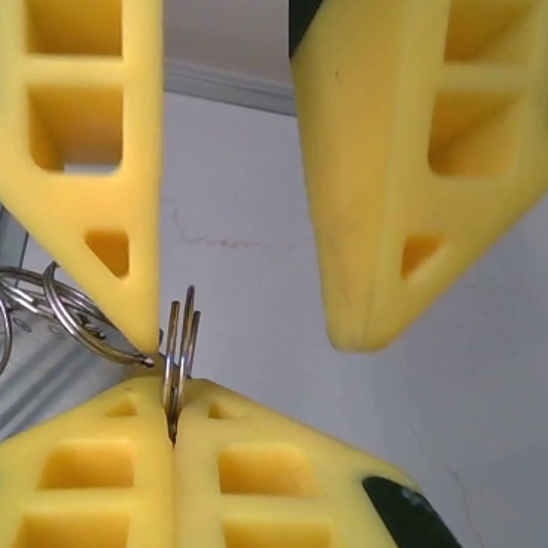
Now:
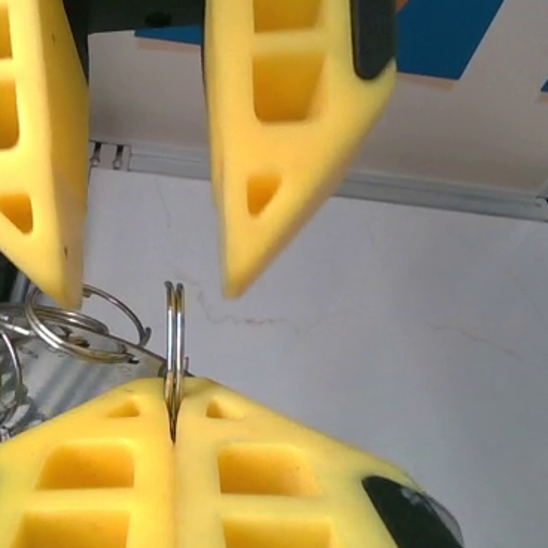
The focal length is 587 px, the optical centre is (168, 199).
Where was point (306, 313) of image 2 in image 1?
[279, 238]
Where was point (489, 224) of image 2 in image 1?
hidden
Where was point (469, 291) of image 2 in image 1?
hidden
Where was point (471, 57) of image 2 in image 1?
out of view
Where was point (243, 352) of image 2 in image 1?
[215, 273]
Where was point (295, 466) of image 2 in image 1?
on the gripper
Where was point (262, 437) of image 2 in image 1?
on the gripper
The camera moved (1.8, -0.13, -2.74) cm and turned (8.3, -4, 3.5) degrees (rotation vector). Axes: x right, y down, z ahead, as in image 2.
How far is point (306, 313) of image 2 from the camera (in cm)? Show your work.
In image 1: (279, 238)
Lens distortion: small
Corrected for the turn = (279, 238) rotated by (-8.3, 4, -3.5) degrees = (330, 318)
Disparity in x = 330 - 306 = 24 px
Pixels from centre = 330 - 168 = 162 px
Depth = (focal length * move right - pixels from centre * move ahead) / disparity = (587 * 1.8 - 162 * (-2.74)) / 24 = (1056.6 - (-443.88)) / 24 = 1500.48 / 24 = 62.5 cm
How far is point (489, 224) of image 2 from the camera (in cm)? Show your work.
In image 1: hidden, so can't triangulate
Depth: about 75.2 cm
